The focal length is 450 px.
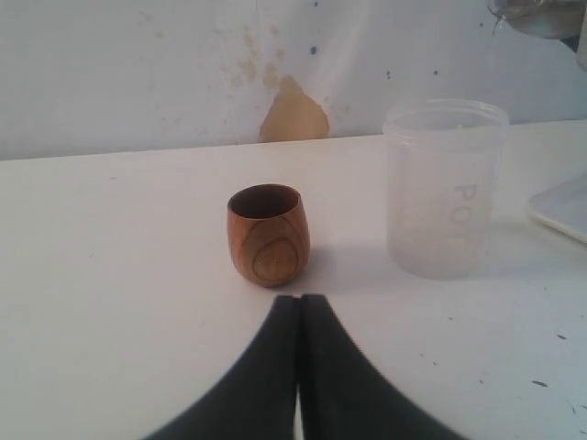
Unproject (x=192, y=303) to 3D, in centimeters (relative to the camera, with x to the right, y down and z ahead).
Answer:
(-8.8, 9.1, 39.7)

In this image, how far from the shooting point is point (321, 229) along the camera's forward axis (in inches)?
19.25

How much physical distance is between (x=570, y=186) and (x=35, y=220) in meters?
0.623

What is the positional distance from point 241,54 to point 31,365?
1.601 feet

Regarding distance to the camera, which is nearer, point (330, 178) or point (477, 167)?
point (477, 167)

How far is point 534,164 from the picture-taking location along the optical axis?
58.9 cm

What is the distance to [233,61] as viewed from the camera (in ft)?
2.223

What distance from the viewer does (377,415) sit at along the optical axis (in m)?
0.065

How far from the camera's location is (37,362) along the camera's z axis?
1.150 feet

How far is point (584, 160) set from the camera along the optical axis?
1.929 ft

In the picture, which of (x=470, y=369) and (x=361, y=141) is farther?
(x=361, y=141)

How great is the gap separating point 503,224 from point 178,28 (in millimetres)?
503

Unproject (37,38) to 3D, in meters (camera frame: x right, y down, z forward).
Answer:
(-0.366, -0.232, 0.655)

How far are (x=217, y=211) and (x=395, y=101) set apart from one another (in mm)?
351

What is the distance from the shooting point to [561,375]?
12.13 inches

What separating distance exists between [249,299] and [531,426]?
0.225m

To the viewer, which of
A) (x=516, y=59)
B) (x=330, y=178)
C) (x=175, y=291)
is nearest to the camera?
(x=175, y=291)

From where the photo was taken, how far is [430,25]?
2.166 feet

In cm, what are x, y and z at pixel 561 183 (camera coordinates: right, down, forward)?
(31.6, -1.9, 53.5)

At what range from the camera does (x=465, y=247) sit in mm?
391

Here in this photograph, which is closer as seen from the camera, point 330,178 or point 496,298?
point 496,298

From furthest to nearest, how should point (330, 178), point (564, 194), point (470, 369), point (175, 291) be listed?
point (330, 178) → point (564, 194) → point (175, 291) → point (470, 369)

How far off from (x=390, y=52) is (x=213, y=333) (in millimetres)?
499
